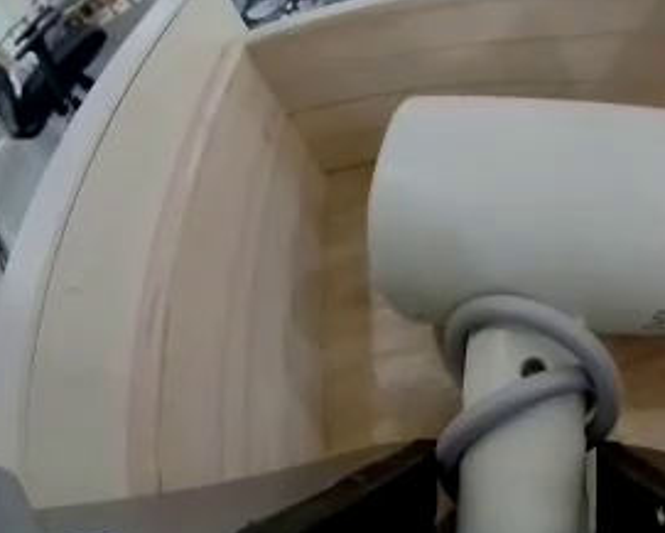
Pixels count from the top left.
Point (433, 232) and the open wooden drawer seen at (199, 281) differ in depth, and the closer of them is point (433, 232).
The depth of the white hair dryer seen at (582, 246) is 7 centimeters.
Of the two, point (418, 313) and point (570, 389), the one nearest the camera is point (570, 389).
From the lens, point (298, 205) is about 17 centimeters away.
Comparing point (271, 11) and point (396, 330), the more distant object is point (271, 11).
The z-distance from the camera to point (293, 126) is 16 centimeters.
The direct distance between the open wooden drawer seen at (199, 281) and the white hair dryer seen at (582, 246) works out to 10 centimeters.
